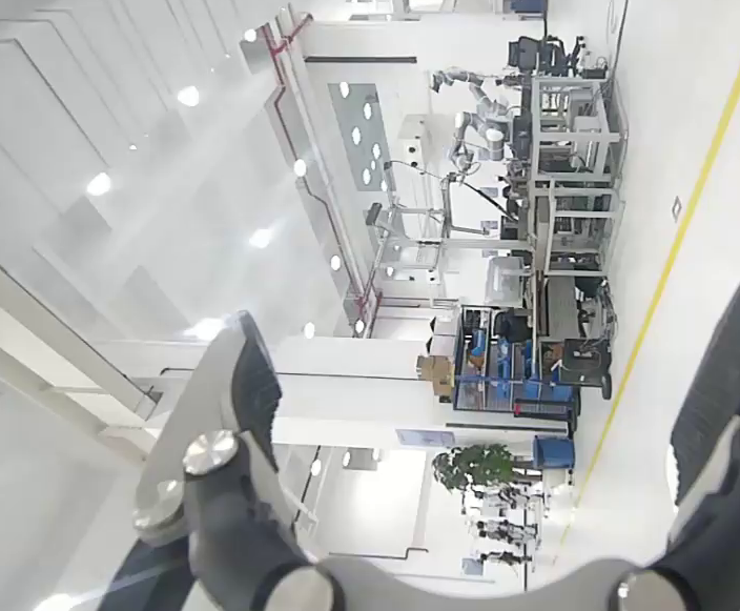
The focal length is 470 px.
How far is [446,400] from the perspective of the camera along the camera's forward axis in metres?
5.537

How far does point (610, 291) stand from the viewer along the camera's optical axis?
402.5 cm

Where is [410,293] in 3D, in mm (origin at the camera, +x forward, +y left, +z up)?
(6869, -659, 183)

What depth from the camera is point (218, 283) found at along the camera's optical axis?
6.209 metres

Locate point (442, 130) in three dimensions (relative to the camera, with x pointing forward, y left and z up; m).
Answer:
(6.105, -0.996, 2.347)

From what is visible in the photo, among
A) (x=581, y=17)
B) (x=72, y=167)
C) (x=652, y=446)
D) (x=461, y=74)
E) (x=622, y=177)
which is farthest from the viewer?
(x=581, y=17)

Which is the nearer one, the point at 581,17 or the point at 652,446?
the point at 652,446

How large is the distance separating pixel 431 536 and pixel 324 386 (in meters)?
2.916

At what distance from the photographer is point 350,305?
7.859 m

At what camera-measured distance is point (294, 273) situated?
7259mm

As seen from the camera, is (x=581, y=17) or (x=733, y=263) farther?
(x=581, y=17)

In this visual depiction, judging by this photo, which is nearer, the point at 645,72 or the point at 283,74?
the point at 645,72

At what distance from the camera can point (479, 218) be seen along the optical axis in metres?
5.009

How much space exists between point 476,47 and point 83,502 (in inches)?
269.73

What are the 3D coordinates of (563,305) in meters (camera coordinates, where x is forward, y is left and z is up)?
(4.261, -1.891, -0.001)

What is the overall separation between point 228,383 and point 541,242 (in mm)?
4554

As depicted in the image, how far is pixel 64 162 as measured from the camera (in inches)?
153.04

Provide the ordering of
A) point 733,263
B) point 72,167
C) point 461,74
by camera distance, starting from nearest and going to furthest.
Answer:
point 733,263, point 72,167, point 461,74

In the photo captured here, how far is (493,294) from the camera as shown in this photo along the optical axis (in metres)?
4.705

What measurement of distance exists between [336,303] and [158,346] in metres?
2.685

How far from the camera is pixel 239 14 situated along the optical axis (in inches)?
184.63

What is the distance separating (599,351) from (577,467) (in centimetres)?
181.0

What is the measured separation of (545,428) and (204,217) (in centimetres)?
454.2
